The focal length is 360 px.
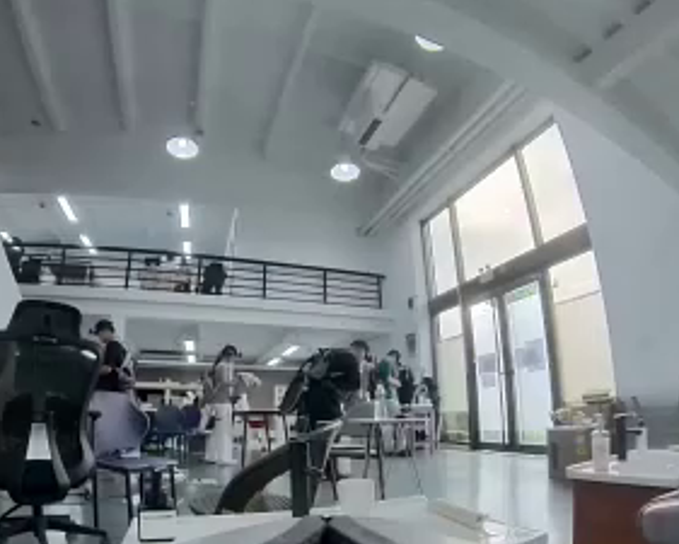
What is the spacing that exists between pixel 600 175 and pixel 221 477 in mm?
5171

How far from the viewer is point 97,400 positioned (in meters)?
1.78

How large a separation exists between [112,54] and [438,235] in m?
6.32

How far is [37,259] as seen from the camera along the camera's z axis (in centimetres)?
537.5

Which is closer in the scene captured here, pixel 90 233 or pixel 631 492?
pixel 631 492

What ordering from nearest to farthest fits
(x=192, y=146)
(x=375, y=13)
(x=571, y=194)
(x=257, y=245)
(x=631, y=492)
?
(x=631, y=492)
(x=375, y=13)
(x=571, y=194)
(x=192, y=146)
(x=257, y=245)

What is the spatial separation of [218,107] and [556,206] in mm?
5495

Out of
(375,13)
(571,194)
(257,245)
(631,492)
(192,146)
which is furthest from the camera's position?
(257,245)

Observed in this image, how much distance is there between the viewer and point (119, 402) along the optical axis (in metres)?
1.91

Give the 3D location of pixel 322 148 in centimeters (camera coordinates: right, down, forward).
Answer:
(-30.6, -233.5, 688.0)

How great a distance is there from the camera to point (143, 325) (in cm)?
576.3

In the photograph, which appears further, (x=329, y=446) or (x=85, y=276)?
(x=85, y=276)

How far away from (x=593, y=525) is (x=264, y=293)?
20.607 ft

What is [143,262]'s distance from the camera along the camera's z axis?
239.07 inches

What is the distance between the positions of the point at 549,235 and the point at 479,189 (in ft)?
5.71

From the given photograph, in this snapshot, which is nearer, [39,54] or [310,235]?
[39,54]

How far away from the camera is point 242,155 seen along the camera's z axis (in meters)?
6.86

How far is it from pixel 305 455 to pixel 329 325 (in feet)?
20.05

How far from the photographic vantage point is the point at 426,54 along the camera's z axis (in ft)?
16.51

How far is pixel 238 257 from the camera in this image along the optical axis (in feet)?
22.44

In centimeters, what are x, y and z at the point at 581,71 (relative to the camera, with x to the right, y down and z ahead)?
(135.7, -118.7, 181.1)

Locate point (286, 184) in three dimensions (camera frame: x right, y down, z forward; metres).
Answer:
(-1.031, -1.730, 7.191)

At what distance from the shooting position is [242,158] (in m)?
6.87
